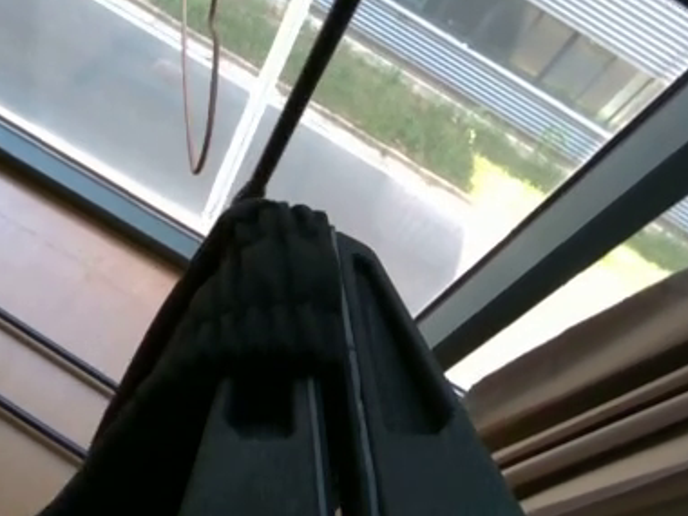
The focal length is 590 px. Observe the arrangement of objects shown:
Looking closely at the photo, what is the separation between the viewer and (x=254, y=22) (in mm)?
1197

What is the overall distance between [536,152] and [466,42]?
0.261m

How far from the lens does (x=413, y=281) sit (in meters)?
1.560

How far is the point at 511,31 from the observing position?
3.495 feet

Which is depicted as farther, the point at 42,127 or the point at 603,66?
the point at 42,127

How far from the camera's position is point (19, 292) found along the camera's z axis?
122.9 cm

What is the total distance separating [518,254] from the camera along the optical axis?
125.5 cm

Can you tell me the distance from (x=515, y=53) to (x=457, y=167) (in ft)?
0.876

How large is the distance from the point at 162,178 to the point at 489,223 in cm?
87.6

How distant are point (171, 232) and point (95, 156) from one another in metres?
0.328

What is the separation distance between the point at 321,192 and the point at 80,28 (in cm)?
69.5

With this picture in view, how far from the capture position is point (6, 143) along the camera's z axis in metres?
1.469

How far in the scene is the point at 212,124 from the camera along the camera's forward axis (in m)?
1.362

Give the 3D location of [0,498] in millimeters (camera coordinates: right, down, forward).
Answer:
(-636, 447, 990)

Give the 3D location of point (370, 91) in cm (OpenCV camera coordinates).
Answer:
(4.8, -34.0, 122.1)

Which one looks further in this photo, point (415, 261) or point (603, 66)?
point (415, 261)

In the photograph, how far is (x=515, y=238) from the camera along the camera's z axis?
131.5 cm

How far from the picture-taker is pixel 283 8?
116.5 cm

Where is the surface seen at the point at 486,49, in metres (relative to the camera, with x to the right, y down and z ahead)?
(0.249, -0.374, 1.100)

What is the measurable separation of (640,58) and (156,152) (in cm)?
110.6
